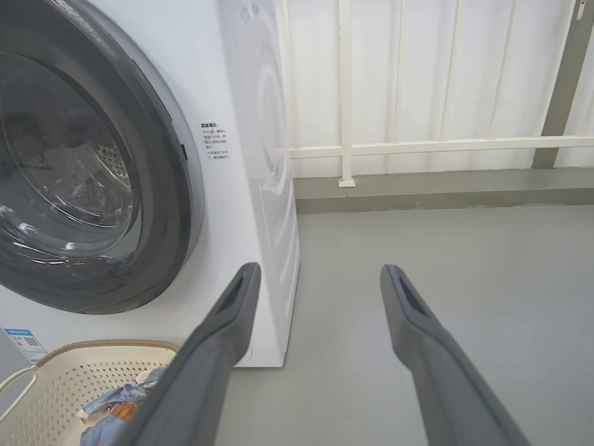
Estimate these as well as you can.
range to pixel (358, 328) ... 68 centimeters
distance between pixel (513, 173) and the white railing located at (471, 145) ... 27 centimeters
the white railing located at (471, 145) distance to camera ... 109 centimeters
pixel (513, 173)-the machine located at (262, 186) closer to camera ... the machine located at (262, 186)
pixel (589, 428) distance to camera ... 44 centimeters
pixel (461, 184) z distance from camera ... 115 centimeters
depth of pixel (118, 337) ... 59 centimeters
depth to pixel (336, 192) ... 117 centimeters
